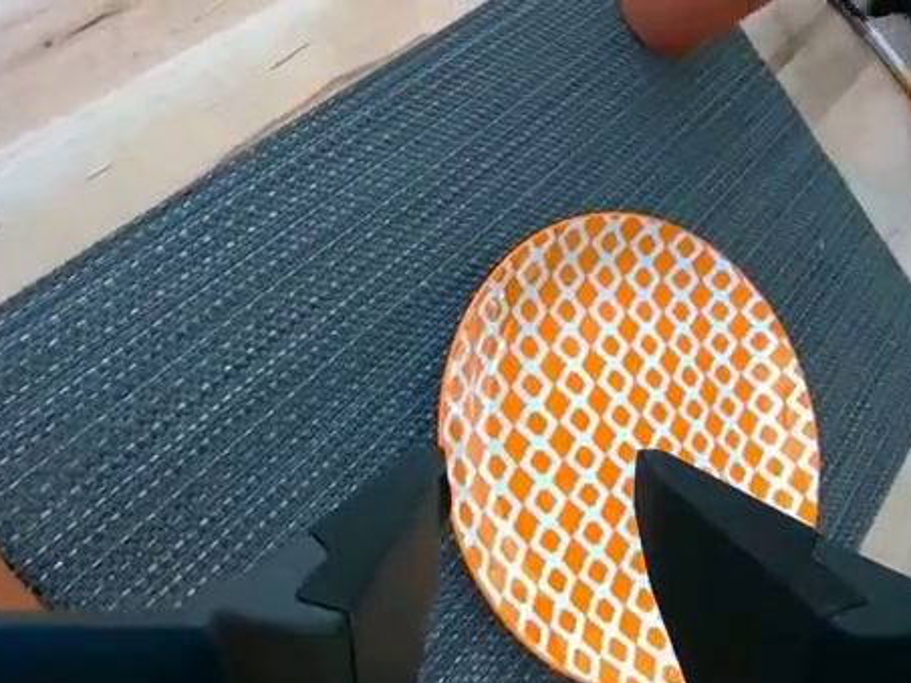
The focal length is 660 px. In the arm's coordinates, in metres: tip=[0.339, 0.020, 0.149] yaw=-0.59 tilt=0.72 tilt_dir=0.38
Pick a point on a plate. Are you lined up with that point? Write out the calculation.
Plate: pixel (621, 351)
Spot straight below the gripper: (319, 505)
Offset right in the image ≈ 0.137 m
Offset up in the image ≈ 0.072 m
Image right, in the arm's axes = (cos(yaw), sin(yaw)) = (cos(-0.59), sin(-0.59)) = (0.831, -0.556)
Image up, in the arm's axes = (-sin(yaw), cos(yaw)) = (0.556, 0.831)
Move = offset right * image right + offset up * image up = 0.137 * (0.831, -0.556) + 0.072 * (0.556, 0.831) = (0.154, -0.016) m
New position = tip + move = (0.339, 0.020) + (0.154, -0.016) = (0.493, 0.004) m
Distance to move = sqrt(0.154^2 + (-0.016)^2) = 0.155 m
Lined up (within 0.02 m)? 0.155 >= 0.02, so no
